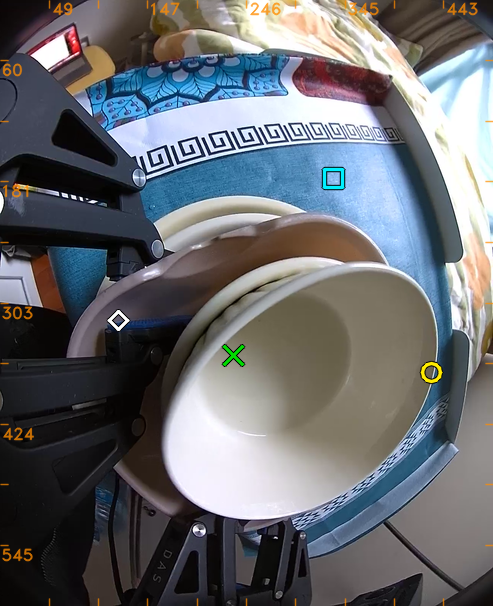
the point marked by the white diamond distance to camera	2.8 in.
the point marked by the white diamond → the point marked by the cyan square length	7.7 in.
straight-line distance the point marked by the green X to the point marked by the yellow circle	3.8 in.
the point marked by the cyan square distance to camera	7.0 in.
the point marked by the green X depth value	4.1 in.
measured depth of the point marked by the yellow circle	3.4 in.
